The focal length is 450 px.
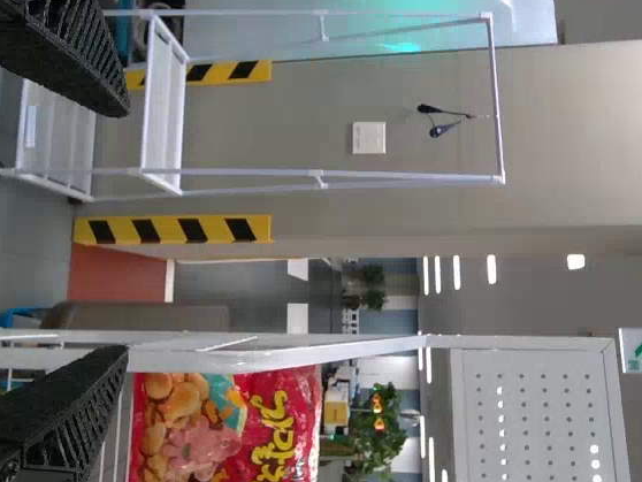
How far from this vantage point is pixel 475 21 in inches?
56.24

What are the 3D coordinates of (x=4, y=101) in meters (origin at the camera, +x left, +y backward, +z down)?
(0.988, -1.361, -0.434)

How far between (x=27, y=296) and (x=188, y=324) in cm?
78.1

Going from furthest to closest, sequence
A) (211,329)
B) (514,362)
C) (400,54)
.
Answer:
(400,54) → (211,329) → (514,362)

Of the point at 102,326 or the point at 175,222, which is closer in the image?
the point at 102,326

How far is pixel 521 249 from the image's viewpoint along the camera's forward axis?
1.914m

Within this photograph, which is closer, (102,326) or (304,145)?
(102,326)

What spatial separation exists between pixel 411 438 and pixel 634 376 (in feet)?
15.724

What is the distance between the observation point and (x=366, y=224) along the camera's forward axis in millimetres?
1577

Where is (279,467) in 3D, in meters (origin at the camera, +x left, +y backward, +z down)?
(0.046, -0.494, 0.247)

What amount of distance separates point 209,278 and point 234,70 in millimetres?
1472

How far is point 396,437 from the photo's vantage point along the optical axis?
6.385 meters

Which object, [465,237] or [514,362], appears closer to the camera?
[514,362]

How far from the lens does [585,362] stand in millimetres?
537

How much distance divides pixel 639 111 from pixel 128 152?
1798 millimetres

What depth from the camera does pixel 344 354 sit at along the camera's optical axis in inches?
16.59

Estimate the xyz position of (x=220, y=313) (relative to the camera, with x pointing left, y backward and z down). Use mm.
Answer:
(281, -1257, 202)

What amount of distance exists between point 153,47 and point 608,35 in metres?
2.299

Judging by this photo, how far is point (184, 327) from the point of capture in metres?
1.014

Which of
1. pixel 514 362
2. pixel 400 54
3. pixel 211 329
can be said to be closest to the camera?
pixel 514 362

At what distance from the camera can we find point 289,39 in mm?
1705

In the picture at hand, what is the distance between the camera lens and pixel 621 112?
1.514 m

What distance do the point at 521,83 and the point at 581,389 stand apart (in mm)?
1327
